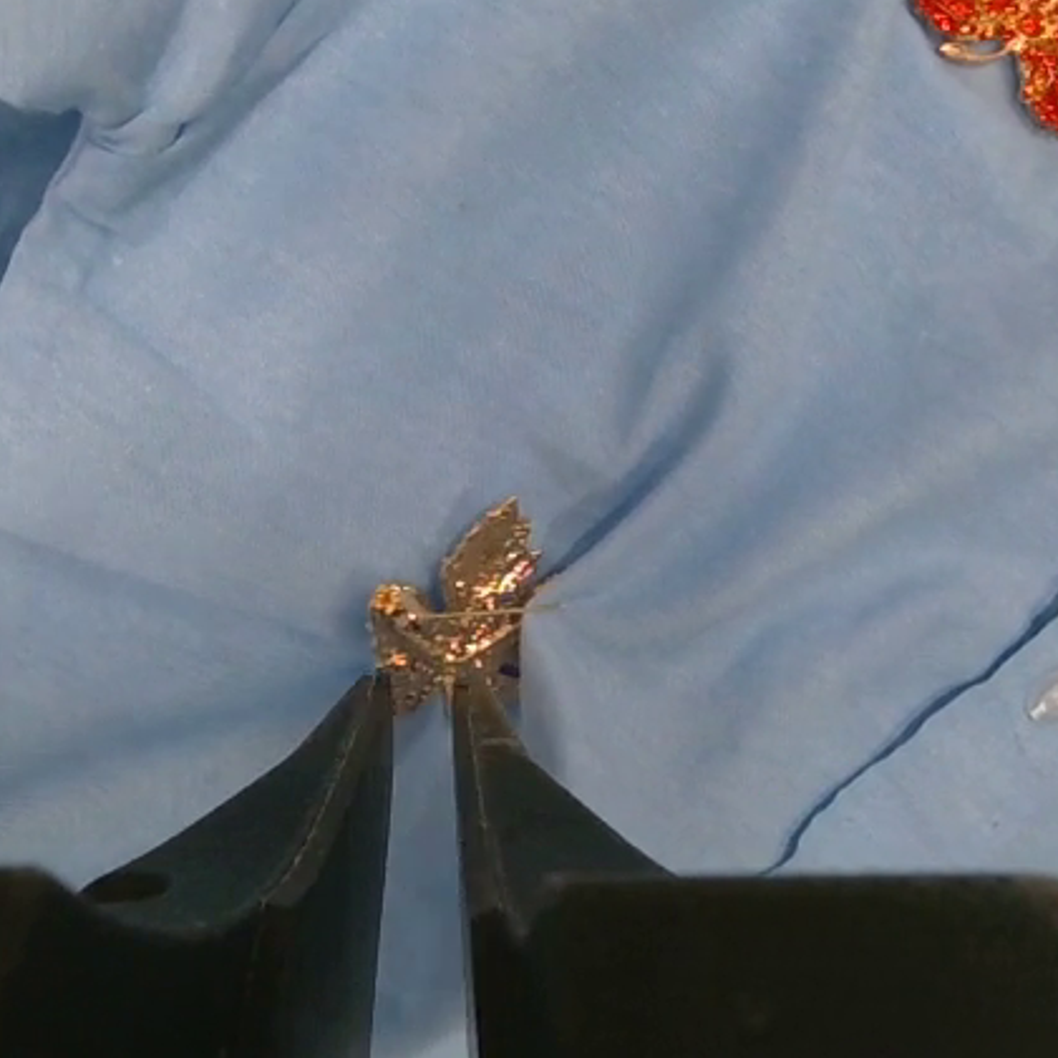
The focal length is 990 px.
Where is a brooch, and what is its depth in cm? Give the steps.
Position in the image: (424, 646)
Edges: (367, 616), (528, 597)
Span in pixels = sqrt((528 - 367)^2 + (616 - 597)^2) = 162 px
True span ≈ 2.7 cm
Depth = focal length * true span / span in pixels = 990 * 2.7 / 162 = 16.5 cm
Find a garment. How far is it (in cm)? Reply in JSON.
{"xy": [855, 381], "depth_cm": 16.8}
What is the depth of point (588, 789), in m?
0.18
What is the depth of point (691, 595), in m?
0.17
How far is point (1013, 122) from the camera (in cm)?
16.0
